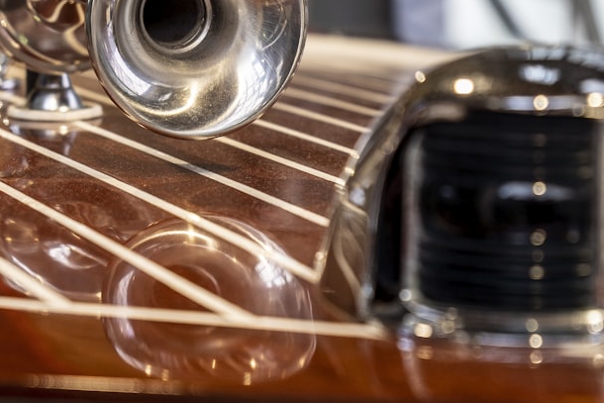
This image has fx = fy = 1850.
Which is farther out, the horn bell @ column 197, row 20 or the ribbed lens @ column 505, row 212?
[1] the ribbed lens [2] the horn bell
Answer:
2
